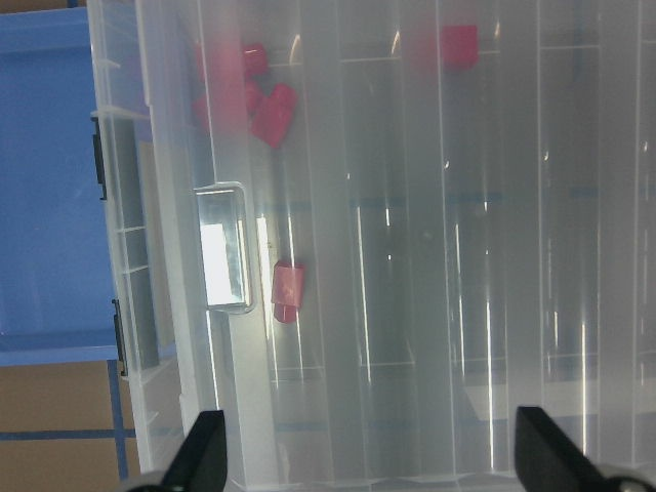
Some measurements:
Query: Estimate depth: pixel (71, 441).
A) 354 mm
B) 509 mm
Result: B) 509 mm
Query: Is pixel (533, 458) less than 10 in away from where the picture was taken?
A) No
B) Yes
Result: B) Yes
